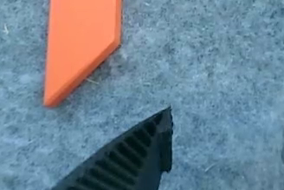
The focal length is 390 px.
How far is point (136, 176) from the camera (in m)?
0.096
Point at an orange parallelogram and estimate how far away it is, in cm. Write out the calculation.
Pixel: (83, 10)
Opposite edges: (49, 9), (121, 14)
Span in pixels = √((121 - 49)² + (14 - 9)²) = 72 px
True span ≈ 2.6 cm
Distance = focal length · true span / span in pixels = 390 · 2.6 / 72 = 14.1 cm
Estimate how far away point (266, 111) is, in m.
0.135
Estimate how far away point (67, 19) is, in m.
0.141
